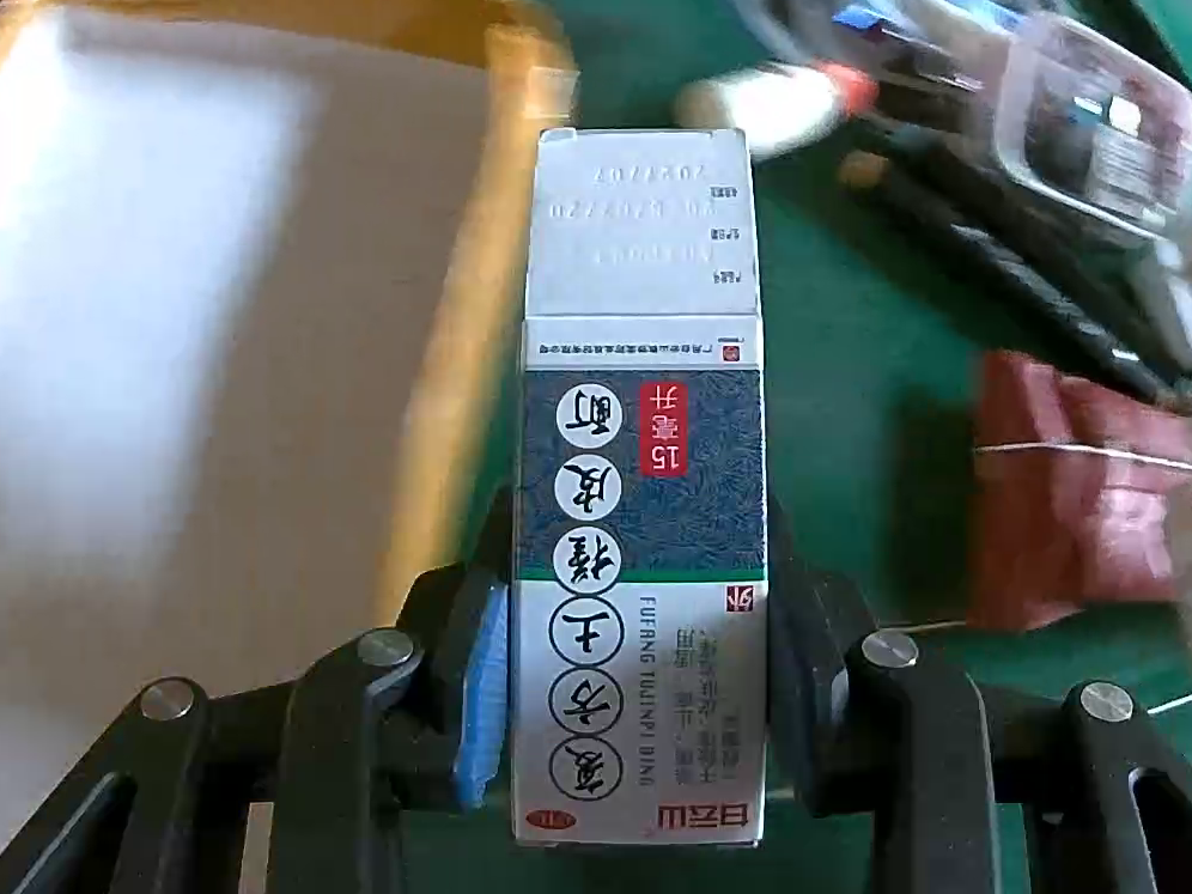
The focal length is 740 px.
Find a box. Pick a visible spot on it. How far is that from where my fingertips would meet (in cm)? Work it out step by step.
Where the fingertips would meet: at (630, 531), depth: about 13.1 cm
Box: at (643, 412), depth: about 9.7 cm
Forward = object depth - fingertip depth = 9.7 - 13.1 = -3.4 cm
Right of the fingertips: about 0.2 cm
Down from the fingertips: about -2.5 cm
Total distance = sqrt(forward^2 + right^2 + down^2) = sqrt((-3.4)^2 + 0.2^2 + (-2.5)^2) = 4.2 cm
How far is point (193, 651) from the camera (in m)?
0.17
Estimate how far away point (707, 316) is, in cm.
10.1
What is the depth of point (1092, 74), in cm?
22.0
